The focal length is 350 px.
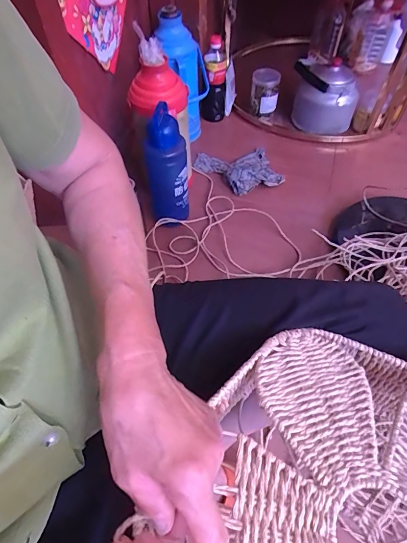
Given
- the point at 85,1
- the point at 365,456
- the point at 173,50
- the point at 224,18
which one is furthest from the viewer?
the point at 224,18

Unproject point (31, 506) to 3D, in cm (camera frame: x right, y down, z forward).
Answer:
(-13.7, 18.7, 27.8)

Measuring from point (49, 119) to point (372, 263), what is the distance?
2.487 ft

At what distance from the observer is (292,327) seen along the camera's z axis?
1.236 ft

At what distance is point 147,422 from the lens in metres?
0.219

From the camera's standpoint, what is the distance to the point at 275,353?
1.170ft

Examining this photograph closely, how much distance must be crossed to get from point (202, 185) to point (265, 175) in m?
0.192

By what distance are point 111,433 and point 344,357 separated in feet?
0.803

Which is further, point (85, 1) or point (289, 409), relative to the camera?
point (85, 1)

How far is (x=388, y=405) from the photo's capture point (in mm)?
421

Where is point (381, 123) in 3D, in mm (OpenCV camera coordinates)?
(584, -484, 1145)

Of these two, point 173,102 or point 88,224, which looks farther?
point 173,102

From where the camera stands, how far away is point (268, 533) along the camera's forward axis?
0.850 ft

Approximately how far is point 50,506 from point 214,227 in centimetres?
77.3

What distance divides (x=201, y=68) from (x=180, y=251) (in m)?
0.538

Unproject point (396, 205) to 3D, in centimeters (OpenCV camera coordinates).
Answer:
(53.0, -18.1, 95.7)

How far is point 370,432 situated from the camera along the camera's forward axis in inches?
12.19

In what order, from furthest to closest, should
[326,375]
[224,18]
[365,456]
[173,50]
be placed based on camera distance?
[224,18] → [173,50] → [326,375] → [365,456]

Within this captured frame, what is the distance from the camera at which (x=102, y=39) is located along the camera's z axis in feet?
2.746

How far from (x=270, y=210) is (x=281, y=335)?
27.16 inches

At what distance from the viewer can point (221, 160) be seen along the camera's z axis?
110.5 cm

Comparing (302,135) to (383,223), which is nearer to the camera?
(383,223)

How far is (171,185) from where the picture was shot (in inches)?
33.72
